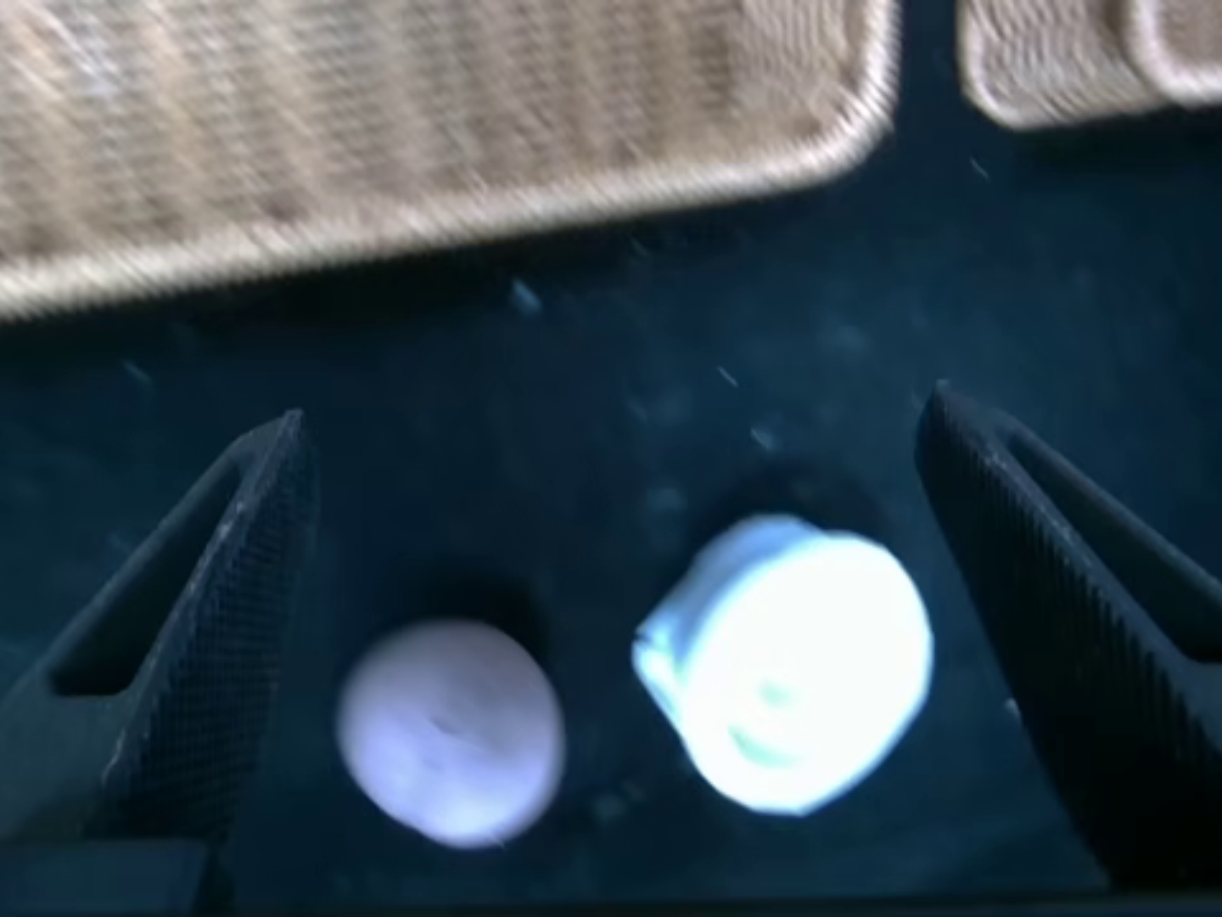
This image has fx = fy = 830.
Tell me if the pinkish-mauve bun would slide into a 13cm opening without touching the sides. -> Yes.
